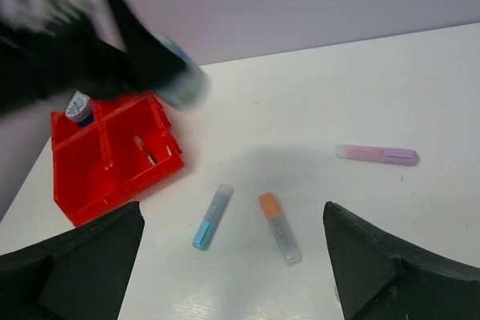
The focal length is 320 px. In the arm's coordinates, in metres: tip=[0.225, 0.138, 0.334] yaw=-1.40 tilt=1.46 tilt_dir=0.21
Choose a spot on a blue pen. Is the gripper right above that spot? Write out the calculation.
Blue pen: at (206, 231)
Spot straight below the gripper: (327, 316)
Error right in the picture: about -0.172 m
Error up in the picture: about 0.131 m
Picture right, in the arm's axes = (cos(yaw), sin(yaw)) = (cos(-1.40), sin(-1.40)) = (0.170, -0.985)
Picture up, in the arm's axes = (-sin(yaw), cos(yaw)) = (0.985, 0.170)
Move = error right * picture right + error up * picture up = -0.172 * (0.170, -0.985) + 0.131 * (0.985, 0.170) = (0.100, 0.192) m
New position = tip + move = (0.225, 0.138) + (0.100, 0.192) = (0.325, 0.330) m
Length of the move = sqrt(0.100^2 + 0.192^2) = 0.216 m
Lined up (within 0.02 m)? 0.216 >= 0.02, so no
